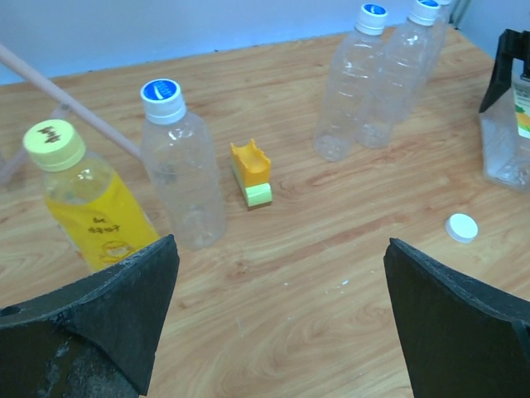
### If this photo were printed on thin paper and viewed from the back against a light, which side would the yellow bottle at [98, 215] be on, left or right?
Right

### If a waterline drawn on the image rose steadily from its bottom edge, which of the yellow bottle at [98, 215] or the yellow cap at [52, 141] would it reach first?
The yellow bottle

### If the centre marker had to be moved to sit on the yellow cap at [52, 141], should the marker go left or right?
Left

